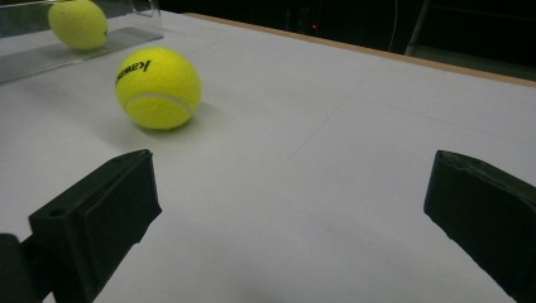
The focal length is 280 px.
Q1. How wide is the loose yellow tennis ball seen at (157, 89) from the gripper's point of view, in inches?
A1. ~2.4 in

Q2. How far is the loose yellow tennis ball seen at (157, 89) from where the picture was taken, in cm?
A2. ~19.9 cm

